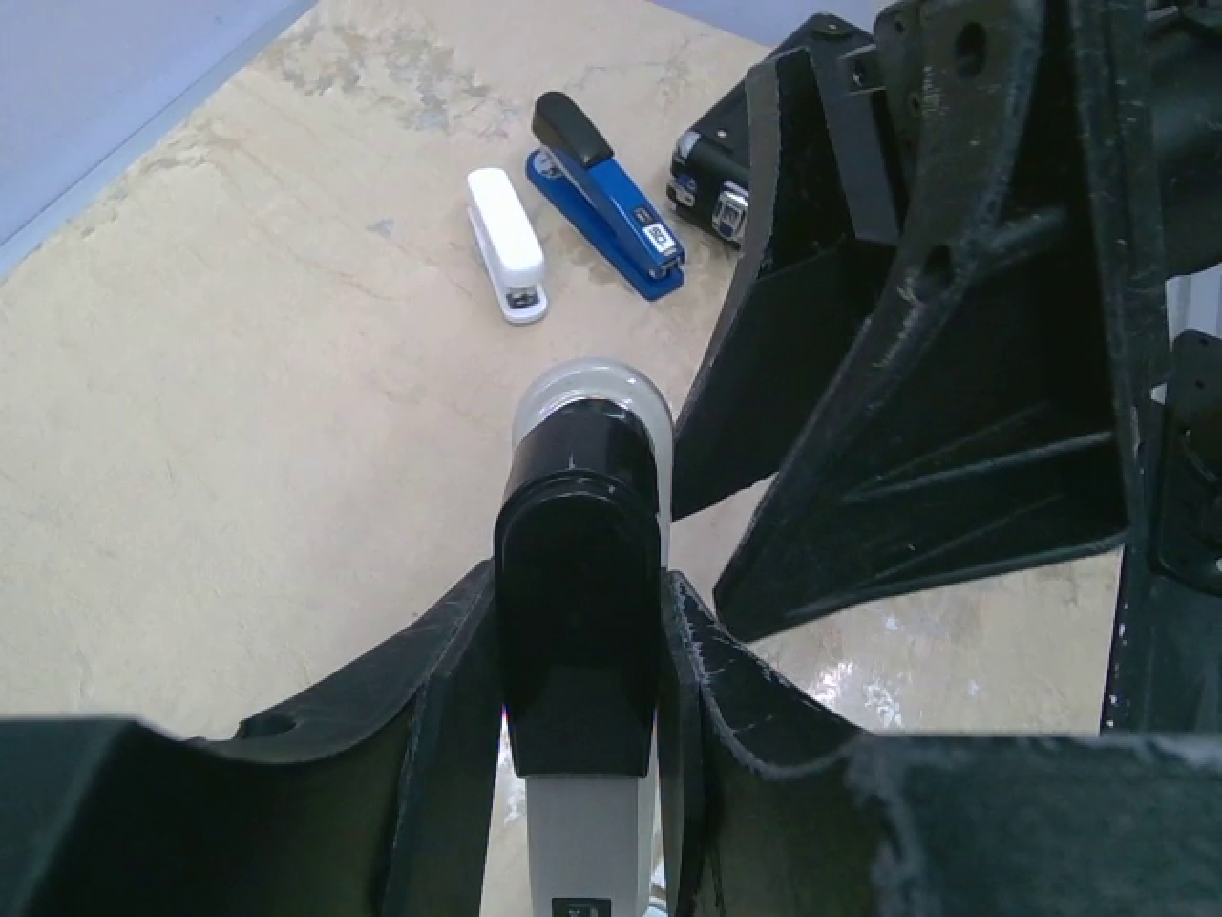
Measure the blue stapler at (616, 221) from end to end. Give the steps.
Real span ≈ 14.7 cm
Endpoints: (533, 117), (672, 290)
Span in pixels = √((672 − 533)² + (290 − 117)²) = 222 px
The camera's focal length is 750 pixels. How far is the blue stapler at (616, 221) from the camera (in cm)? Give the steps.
Depth = focal length × real span / span in pixels = 750 × 14.7 / 222 = 49.7 cm
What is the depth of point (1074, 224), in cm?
11.7
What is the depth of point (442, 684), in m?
0.089
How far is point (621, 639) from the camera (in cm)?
12.4
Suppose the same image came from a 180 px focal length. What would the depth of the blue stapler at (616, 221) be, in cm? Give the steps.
Depth = focal length × real span / span in pixels = 180 × 14.7 / 222 = 11.9 cm
